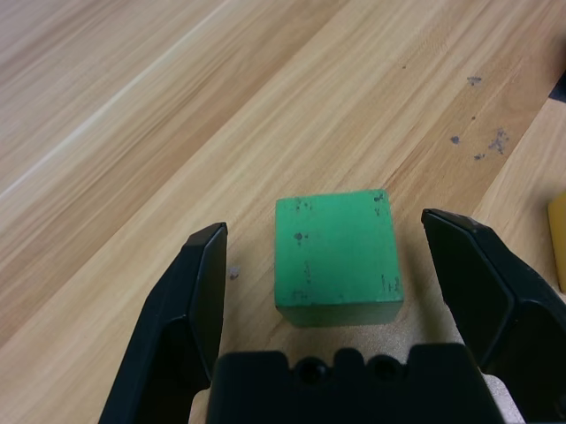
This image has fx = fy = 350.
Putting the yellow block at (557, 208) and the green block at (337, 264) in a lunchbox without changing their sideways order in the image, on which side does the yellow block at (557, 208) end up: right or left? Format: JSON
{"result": "right"}
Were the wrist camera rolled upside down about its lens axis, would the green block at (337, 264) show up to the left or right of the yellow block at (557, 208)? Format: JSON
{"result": "right"}
